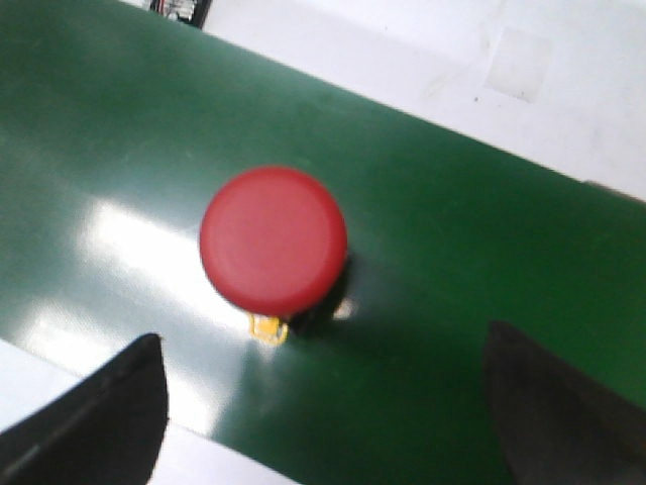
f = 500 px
Prompt: Camera-to-point (101,81) range, in millimetres?
Response: 219

Prompt: Which object, point (273,406) or point (278,177), has more distance to the camera?
Response: point (273,406)

Prompt: At what distance from the camera does point (184,205) appear, in millimetres?
Response: 207

Prompt: Quick one: depth of point (515,185), in millimetres?
Response: 204

Prompt: From this vantage point, how far off is point (276,446), in millimetres?
Response: 187

